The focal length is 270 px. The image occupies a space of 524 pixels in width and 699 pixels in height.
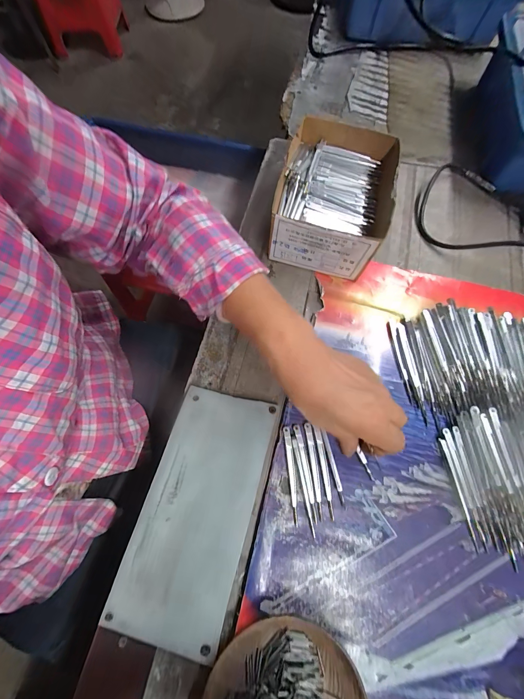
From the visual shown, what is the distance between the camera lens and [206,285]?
0.237 meters

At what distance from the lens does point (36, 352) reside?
19.2 cm

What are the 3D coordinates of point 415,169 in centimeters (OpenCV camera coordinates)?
(22.3, -26.1, 39.1)

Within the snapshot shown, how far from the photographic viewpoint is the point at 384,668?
0.212 metres

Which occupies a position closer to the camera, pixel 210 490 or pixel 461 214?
pixel 210 490

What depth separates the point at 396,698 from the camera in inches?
8.12

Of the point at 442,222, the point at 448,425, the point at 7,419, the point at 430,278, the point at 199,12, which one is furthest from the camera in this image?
the point at 199,12

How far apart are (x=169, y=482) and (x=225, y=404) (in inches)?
3.38

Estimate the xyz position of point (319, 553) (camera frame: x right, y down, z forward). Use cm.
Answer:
(5.1, 17.9, 23.6)

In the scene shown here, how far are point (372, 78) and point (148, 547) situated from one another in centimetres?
72.0

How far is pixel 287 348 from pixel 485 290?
0.944ft

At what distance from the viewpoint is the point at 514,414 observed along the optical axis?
0.258 m

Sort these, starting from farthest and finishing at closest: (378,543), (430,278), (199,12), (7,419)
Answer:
(199,12) > (430,278) > (378,543) > (7,419)

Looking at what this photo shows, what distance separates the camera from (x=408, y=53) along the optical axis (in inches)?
18.72

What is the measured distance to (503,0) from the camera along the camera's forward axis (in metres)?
0.414

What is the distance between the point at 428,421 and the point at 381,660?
19.9 centimetres

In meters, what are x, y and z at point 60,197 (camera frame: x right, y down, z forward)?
(-0.144, -0.109, 0.192)

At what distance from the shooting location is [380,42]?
0.466m

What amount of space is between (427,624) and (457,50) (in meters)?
0.781

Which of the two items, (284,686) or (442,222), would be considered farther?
(442,222)

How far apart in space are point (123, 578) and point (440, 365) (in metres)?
0.352

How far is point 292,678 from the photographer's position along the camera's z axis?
0.665 ft

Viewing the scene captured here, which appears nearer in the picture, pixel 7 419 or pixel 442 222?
pixel 7 419
